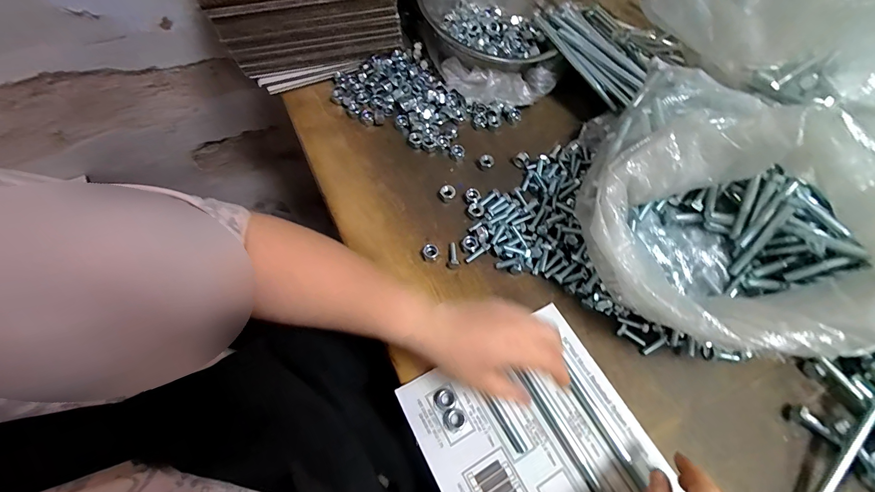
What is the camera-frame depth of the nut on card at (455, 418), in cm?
35.0
